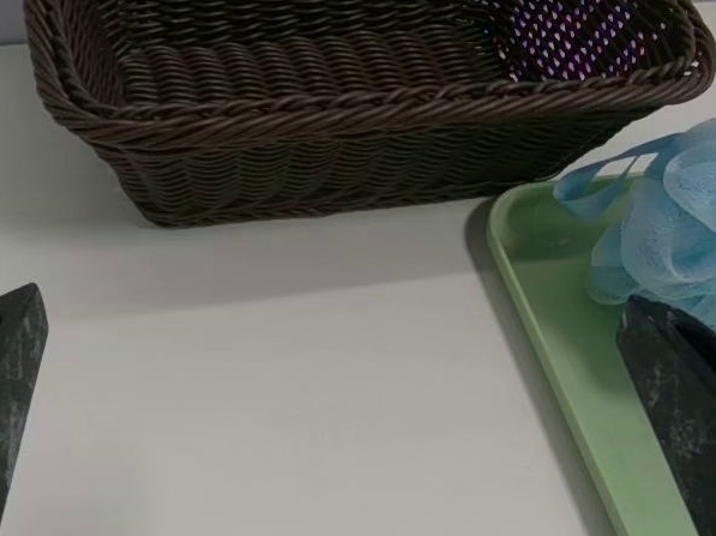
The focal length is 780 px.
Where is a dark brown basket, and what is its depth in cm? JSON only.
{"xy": [311, 59], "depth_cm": 45.7}
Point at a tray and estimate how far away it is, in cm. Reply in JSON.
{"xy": [540, 239], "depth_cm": 39.8}
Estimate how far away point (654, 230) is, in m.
0.316
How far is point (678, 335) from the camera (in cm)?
10.9
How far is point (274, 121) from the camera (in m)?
0.294
